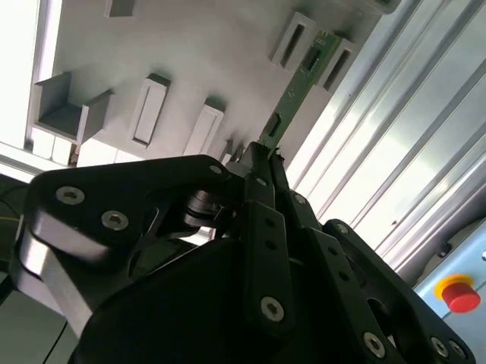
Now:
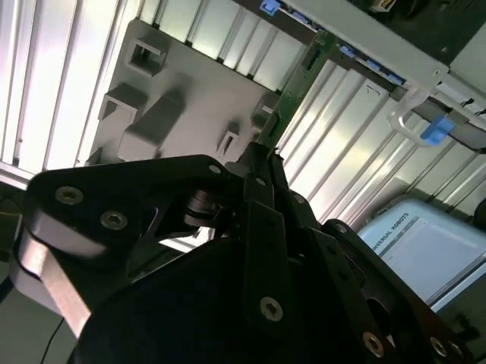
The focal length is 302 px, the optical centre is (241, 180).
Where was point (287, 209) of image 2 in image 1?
on the gripper
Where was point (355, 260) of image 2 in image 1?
on the gripper
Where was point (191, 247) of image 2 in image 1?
hidden
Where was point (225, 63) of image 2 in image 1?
out of view
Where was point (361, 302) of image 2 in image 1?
on the gripper
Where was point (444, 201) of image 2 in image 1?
out of view
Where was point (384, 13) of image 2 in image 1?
out of view
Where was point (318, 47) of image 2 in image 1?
moved
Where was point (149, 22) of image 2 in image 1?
out of view
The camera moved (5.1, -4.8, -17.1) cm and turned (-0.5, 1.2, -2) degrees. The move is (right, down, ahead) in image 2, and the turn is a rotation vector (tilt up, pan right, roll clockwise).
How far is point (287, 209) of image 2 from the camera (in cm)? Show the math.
Same point in image 1: it moves with the camera, so can't triangulate
Estimated depth ≈ 12.1 cm
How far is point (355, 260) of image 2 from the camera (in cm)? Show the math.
Same point in image 1: it moves with the camera, so can't triangulate
Estimated depth ≈ 10.8 cm
